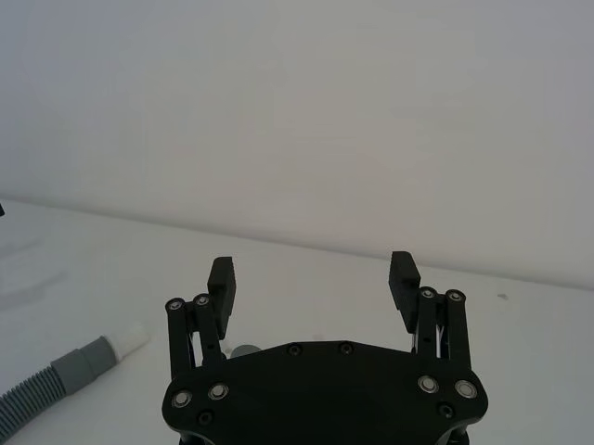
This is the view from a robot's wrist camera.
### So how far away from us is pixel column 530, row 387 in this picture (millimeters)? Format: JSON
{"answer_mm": 275}

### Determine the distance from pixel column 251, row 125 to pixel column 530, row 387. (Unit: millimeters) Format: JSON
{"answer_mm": 337}

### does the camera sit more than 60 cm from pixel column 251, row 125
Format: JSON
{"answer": false}

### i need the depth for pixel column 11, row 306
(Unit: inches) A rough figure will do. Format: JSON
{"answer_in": 12}

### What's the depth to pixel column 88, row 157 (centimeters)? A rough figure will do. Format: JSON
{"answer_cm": 45}

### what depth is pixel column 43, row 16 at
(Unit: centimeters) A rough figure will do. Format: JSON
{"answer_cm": 38}

